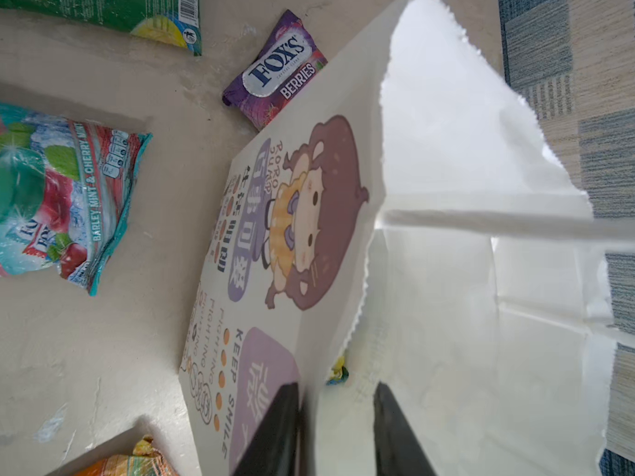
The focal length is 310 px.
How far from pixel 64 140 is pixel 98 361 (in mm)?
174

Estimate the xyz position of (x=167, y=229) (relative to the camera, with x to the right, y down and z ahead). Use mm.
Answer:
(-142, -8, 305)

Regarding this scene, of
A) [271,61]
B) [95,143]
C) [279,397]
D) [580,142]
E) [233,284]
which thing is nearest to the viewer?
[279,397]

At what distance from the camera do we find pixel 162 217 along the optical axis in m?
0.302

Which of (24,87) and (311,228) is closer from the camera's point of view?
(311,228)

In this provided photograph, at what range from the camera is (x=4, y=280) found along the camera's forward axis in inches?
9.95

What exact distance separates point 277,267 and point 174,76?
0.885ft

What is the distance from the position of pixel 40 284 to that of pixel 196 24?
0.249m

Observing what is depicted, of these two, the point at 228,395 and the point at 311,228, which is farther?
the point at 228,395

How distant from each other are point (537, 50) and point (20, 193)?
78.3 centimetres

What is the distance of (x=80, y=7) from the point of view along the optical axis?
0.250m

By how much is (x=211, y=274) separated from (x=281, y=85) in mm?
199

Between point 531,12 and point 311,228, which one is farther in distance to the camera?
point 531,12

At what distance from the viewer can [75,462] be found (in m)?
0.280

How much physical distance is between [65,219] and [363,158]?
0.830 ft

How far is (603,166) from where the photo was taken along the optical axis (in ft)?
1.684

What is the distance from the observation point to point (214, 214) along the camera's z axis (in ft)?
1.063

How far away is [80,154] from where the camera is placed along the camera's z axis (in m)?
0.241

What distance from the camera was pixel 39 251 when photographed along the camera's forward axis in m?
0.241

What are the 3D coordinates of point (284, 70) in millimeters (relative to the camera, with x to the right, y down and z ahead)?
(-34, -166, 324)

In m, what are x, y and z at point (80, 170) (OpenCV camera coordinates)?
(-0.177, -0.048, 0.241)

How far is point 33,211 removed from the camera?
0.741 ft

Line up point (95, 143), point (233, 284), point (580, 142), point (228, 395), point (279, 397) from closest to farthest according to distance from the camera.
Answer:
point (279, 397) → point (228, 395) → point (233, 284) → point (95, 143) → point (580, 142)
